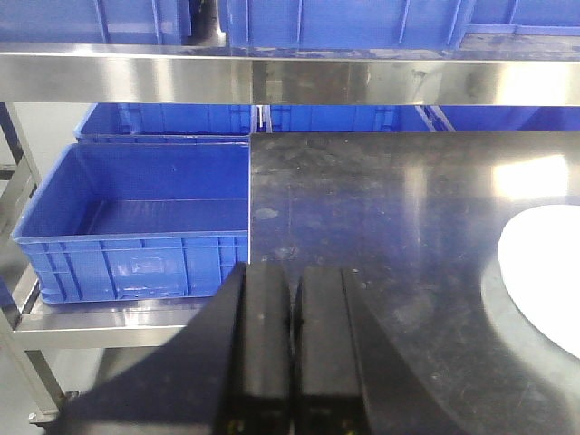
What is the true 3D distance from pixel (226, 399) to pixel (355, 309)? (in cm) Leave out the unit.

3.9

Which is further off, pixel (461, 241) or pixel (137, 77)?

pixel (137, 77)

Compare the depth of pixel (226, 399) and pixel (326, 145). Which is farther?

pixel (326, 145)

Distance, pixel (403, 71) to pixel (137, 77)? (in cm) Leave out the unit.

31.5

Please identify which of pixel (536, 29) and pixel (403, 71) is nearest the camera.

pixel (403, 71)

